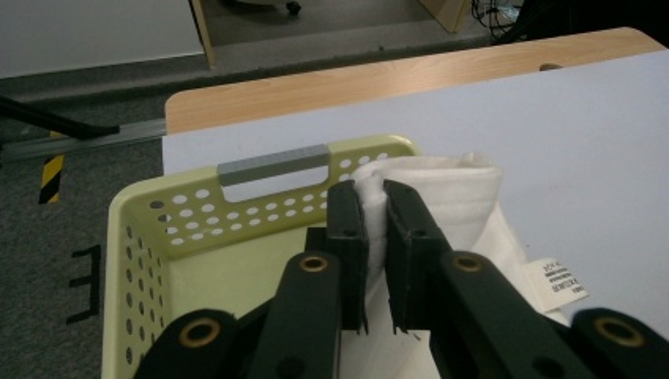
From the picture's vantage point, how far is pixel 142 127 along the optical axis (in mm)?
1150

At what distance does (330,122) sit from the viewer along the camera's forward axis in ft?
1.258

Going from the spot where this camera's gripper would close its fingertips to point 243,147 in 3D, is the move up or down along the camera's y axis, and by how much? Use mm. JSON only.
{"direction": "up", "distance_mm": 51}

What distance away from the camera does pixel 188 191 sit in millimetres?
230

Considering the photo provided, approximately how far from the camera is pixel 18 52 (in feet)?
3.537

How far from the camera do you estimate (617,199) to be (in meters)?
0.349

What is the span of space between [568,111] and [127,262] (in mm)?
494

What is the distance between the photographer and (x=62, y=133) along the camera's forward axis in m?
1.050

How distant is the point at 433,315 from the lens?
0.079 meters

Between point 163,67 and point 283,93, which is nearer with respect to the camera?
point 283,93

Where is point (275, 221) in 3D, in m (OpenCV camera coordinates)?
(-0.050, 0.027, 0.286)

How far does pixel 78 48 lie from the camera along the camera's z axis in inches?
44.52

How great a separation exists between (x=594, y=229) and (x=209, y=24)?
1.661m

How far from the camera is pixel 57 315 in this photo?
812 millimetres

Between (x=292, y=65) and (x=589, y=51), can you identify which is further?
(x=292, y=65)

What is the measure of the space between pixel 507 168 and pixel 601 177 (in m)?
0.104

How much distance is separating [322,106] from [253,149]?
120 mm

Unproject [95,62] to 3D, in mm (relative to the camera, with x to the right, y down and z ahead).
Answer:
(-837, -446, 1187)

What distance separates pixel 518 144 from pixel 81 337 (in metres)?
0.977

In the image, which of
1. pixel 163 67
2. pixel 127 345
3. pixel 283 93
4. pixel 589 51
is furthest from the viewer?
pixel 163 67

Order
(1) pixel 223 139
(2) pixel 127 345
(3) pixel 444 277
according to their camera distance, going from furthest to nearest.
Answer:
(1) pixel 223 139
(2) pixel 127 345
(3) pixel 444 277

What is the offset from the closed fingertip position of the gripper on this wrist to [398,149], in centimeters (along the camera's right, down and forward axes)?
(3.9, -3.9, 15.1)

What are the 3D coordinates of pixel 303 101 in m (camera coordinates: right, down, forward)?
(-0.039, -0.110, 0.430)

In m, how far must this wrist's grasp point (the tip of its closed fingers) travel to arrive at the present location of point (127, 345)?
0.152

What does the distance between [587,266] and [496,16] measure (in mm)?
1793

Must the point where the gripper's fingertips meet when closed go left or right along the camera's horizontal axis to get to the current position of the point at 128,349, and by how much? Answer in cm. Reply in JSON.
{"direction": "left", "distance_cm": 11.8}
